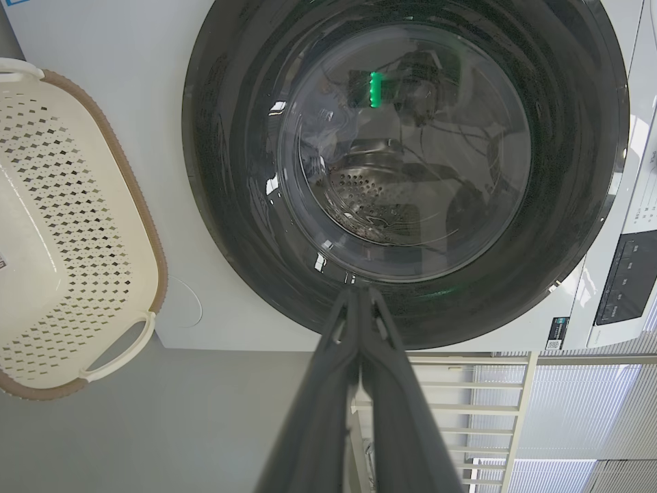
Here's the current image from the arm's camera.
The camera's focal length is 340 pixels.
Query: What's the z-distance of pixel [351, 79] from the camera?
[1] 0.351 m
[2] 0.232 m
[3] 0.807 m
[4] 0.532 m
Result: [1]
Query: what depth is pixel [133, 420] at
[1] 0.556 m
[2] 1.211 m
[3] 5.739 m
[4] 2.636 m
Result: [1]
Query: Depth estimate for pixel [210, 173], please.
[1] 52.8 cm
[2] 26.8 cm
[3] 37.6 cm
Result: [3]
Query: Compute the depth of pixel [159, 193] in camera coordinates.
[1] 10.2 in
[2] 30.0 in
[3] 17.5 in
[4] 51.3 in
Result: [3]
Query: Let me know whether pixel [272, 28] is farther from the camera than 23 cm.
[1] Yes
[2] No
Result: [1]
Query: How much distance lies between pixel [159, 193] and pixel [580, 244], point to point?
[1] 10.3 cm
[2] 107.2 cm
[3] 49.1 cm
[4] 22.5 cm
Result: [3]
